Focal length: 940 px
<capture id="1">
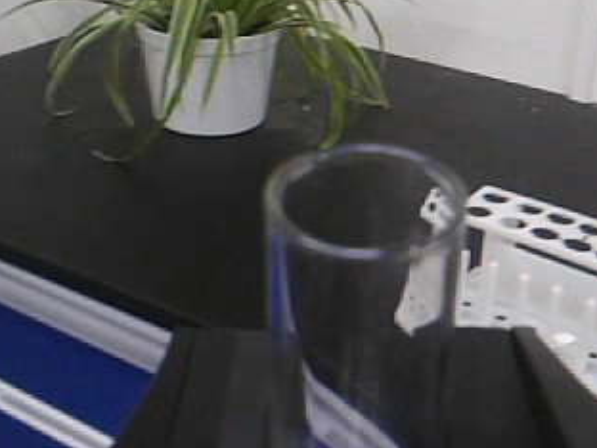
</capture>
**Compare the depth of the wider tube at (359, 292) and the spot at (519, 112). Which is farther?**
spot at (519, 112)

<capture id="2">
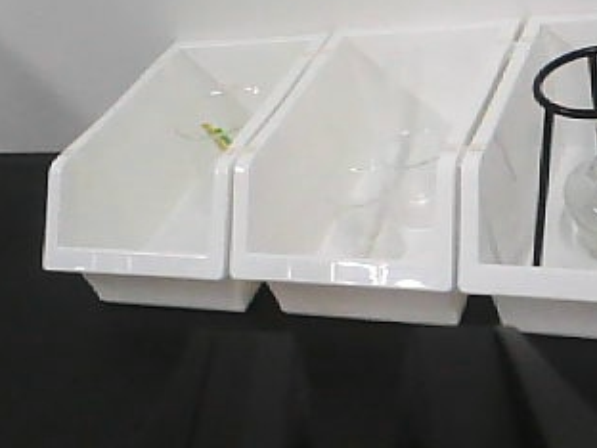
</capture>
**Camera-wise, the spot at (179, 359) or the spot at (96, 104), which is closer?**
spot at (179, 359)

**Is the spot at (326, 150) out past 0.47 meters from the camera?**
Yes

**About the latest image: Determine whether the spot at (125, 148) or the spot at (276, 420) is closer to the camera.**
spot at (276, 420)

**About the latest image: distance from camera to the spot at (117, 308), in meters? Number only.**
0.76

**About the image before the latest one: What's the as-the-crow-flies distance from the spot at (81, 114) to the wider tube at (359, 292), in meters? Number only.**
1.17

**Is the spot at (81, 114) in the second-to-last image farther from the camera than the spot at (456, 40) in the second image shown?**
Yes

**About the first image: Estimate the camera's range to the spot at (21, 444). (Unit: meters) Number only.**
1.12

